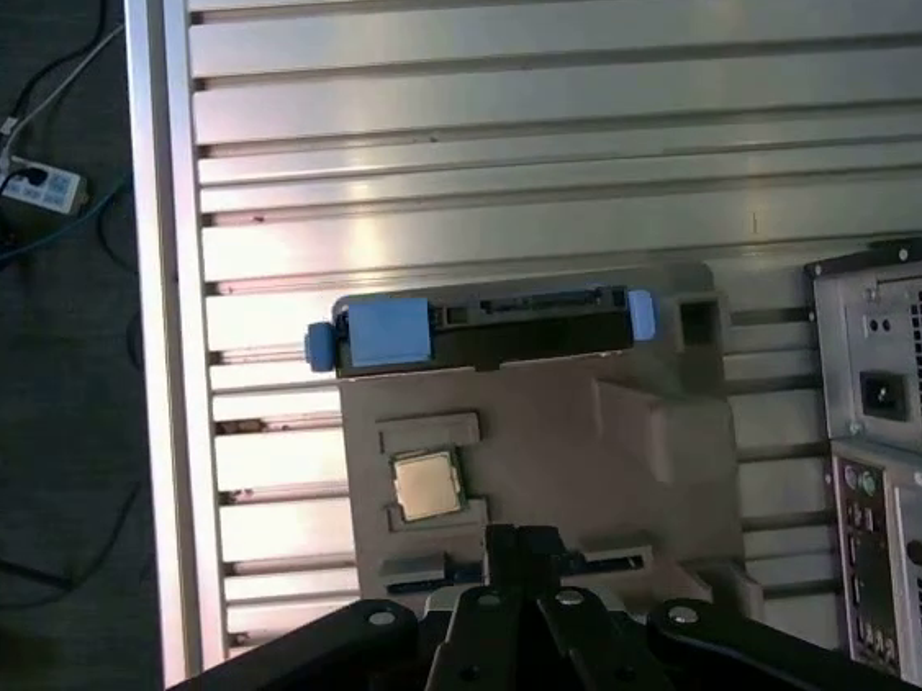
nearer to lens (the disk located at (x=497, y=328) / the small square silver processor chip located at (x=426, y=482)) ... The disk.
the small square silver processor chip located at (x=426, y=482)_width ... 3.6cm.
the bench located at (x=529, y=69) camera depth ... 38.1cm.
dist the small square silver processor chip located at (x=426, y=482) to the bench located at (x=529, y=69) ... 24.3cm.
